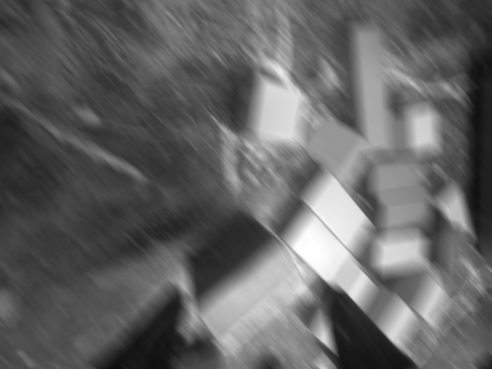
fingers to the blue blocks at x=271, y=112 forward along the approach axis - 0.055 m
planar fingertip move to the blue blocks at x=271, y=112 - right: 0.011 m / up: 0.067 m
